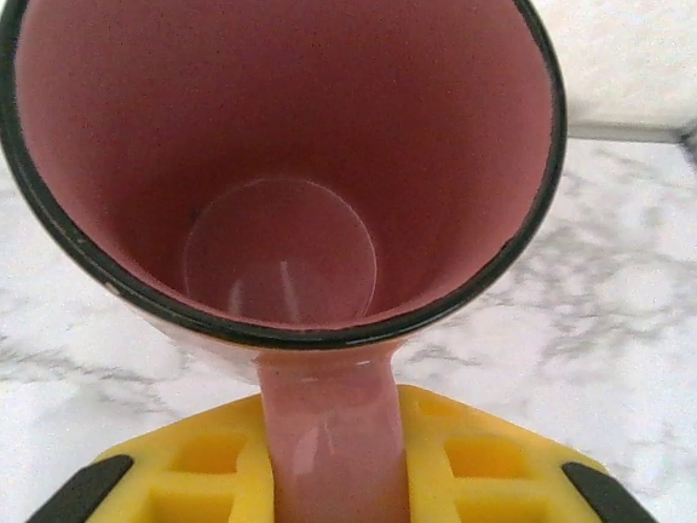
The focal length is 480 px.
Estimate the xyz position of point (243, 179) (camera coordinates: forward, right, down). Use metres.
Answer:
(0.153, -0.034, -0.026)

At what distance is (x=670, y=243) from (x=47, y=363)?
0.64m

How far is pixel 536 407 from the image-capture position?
40.3 centimetres

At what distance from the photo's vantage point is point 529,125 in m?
0.08

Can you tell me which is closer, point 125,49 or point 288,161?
point 125,49

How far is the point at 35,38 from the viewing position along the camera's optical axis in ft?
0.23

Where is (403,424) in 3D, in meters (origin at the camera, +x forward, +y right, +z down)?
(0.074, 0.009, 0.026)

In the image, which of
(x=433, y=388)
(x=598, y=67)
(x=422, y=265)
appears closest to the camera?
(x=422, y=265)

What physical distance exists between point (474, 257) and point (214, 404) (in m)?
0.29

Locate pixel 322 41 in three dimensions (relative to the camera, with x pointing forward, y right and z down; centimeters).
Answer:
(11.4, -0.6, -5.3)

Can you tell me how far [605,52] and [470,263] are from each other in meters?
0.58

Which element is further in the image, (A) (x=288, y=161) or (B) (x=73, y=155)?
(A) (x=288, y=161)

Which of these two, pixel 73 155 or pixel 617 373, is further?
pixel 617 373

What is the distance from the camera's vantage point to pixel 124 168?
102 mm

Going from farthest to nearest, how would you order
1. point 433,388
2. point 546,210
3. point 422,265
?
point 433,388, point 422,265, point 546,210

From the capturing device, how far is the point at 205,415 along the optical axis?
0.245 feet

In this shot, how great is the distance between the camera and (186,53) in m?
0.11

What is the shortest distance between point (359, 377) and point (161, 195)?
0.266 feet

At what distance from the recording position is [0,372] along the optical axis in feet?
0.97

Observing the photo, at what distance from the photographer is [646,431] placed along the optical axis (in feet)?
1.40

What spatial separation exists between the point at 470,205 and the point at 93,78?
3.06 inches

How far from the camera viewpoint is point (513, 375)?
1.348 feet

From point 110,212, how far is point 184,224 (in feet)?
0.15
